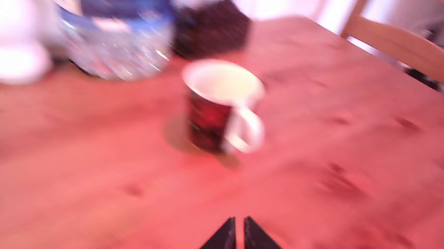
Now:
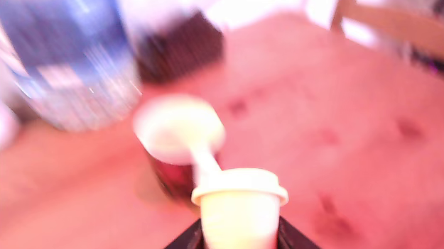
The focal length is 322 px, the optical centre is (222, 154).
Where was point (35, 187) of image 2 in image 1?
[67, 119]
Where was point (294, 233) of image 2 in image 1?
on the gripper
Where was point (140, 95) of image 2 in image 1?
[168, 61]
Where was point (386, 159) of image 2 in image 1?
[388, 143]
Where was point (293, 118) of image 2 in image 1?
[307, 100]
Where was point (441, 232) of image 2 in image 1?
[433, 202]
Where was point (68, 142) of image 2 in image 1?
[99, 87]
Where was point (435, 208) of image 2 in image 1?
[429, 184]
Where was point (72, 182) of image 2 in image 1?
[104, 120]
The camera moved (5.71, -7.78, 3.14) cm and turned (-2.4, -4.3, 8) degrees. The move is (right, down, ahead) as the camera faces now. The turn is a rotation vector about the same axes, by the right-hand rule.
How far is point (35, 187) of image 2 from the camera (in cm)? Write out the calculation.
Match in image 1: (67, 119)
Lens distortion: small
With the camera's turn undone = (67, 119) rotated by (2.4, 4.3, -8) degrees = (91, 126)
Parallax in y = 126 - 187 = -61 px
Pixels from centre = 126 - 154 = -28 px
Depth = (focal length * move down - pixels from centre * move ahead) / parallax = (322 * (-7.78) - (-28) * 3.14) / (-61) = (-2505.16 - (-87.92)) / (-61) = -2417.24 / (-61) = 39.6 cm
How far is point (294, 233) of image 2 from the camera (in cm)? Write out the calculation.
Match in image 1: it moves with the camera, so can't triangulate
Estimated depth: about 11.4 cm
